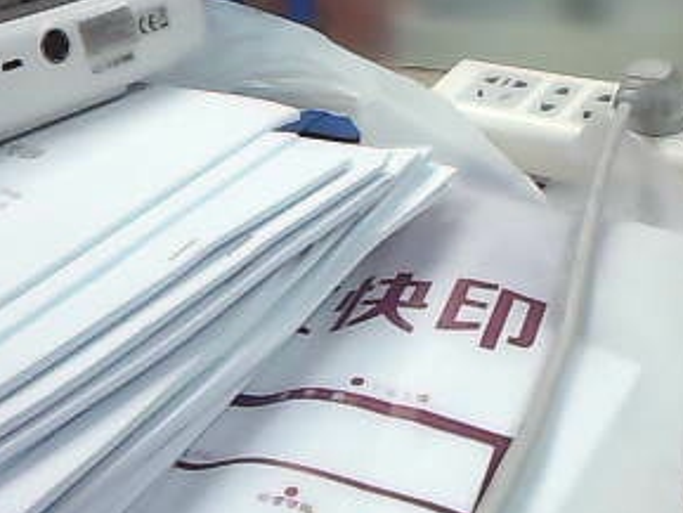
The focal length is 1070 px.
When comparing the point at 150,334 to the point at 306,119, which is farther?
the point at 306,119

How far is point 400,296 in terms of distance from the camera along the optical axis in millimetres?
378

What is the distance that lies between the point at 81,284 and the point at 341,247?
8.9 centimetres

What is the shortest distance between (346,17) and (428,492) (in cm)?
44.4

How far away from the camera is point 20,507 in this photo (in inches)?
10.42

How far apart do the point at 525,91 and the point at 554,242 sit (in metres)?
0.147

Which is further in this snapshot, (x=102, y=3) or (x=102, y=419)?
(x=102, y=3)

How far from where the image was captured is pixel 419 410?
0.329 metres

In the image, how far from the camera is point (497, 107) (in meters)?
0.519

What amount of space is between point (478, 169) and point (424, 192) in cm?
7.6

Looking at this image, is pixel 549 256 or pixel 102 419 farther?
pixel 549 256

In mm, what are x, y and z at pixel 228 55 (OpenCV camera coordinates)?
(-53, -95, 514)

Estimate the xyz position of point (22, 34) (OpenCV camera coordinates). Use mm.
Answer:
(-109, -77, 383)

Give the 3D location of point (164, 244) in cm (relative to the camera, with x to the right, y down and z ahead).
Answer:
(-5.3, -0.4, 32.9)

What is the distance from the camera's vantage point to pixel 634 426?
32.8cm

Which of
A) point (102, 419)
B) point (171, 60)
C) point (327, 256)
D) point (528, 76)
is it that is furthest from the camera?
point (528, 76)

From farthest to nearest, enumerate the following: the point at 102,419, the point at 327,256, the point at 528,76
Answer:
the point at 528,76 > the point at 327,256 > the point at 102,419

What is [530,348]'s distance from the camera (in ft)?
1.156

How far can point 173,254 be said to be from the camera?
32.4 centimetres

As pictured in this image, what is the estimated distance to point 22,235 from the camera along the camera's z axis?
1.105 ft

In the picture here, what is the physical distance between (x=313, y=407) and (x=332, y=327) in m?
0.041

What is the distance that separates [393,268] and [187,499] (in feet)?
0.410

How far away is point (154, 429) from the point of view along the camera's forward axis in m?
0.300
